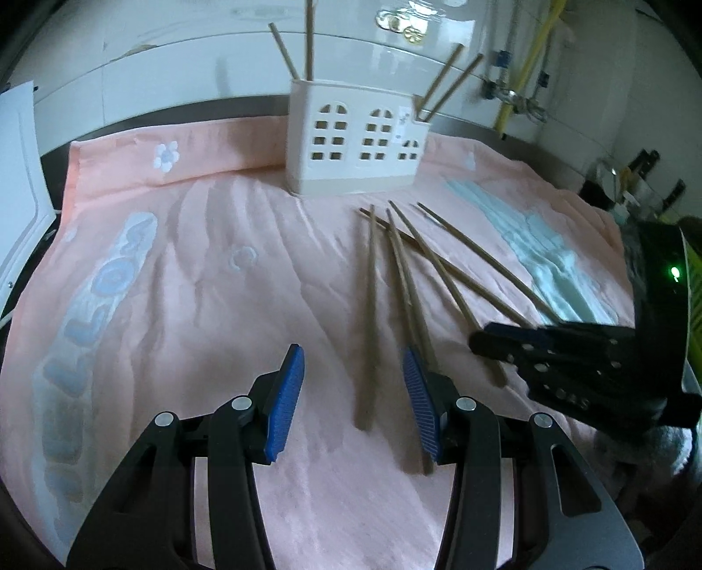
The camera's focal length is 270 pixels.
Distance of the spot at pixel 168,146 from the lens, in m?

0.28

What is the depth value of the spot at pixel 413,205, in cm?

35

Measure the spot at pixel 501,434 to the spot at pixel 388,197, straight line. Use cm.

33

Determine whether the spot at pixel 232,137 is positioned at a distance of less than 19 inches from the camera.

yes

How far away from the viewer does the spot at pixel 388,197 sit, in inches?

14

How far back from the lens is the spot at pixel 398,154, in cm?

33

